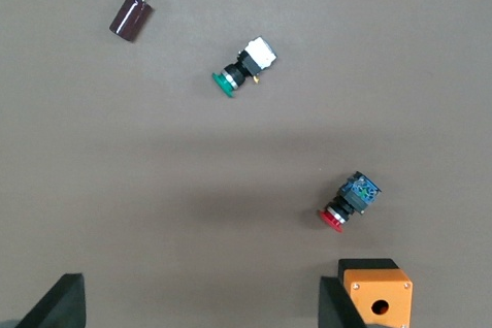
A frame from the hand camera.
- Move the end effector until it points at the dark purple cylinder located at (x=133, y=13) — how far in each direction, sideways and vertical?
- Adjust 104 millimeters left and 173 millimeters up.
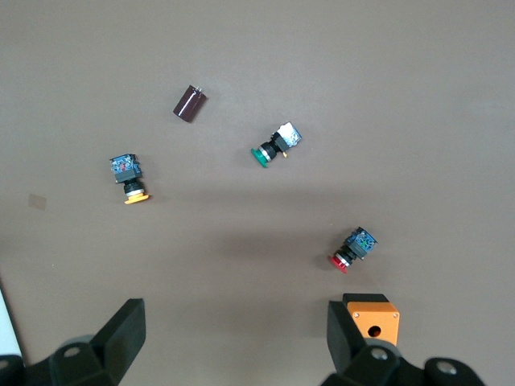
- Move the end effector until it points at the dark purple cylinder located at (x=191, y=100) — how far in each direction, sideways and vertical?
- Adjust 91 millimeters left and 167 millimeters up.
